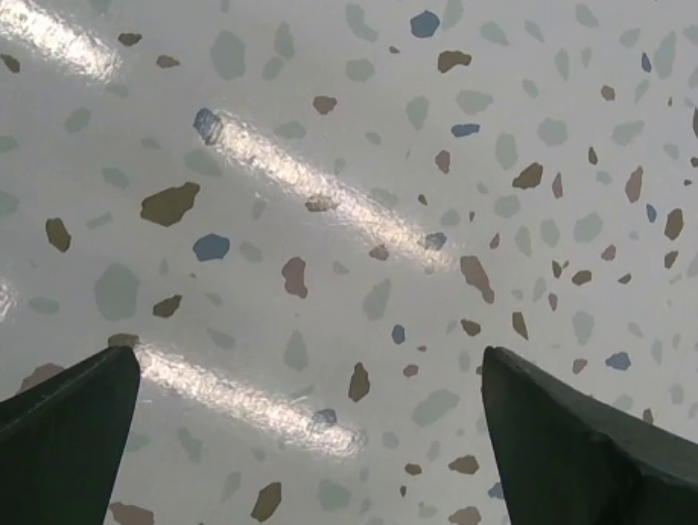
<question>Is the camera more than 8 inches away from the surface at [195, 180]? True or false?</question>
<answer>true</answer>
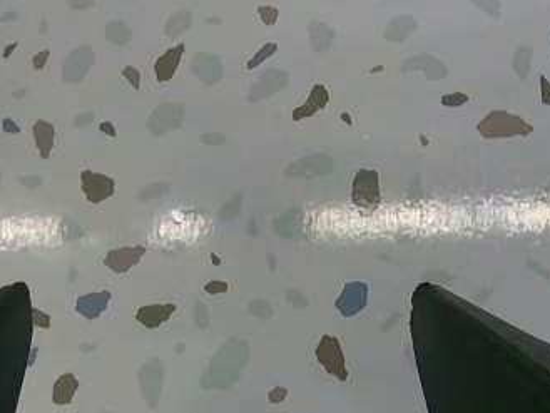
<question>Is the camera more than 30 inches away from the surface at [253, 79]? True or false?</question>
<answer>false</answer>
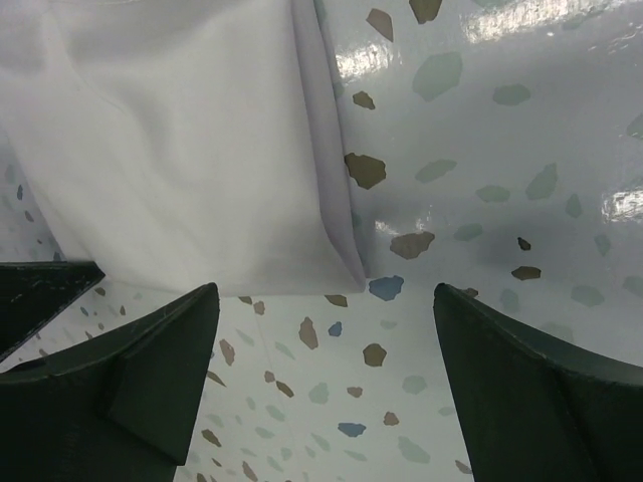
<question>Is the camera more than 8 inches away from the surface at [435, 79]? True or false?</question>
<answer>false</answer>
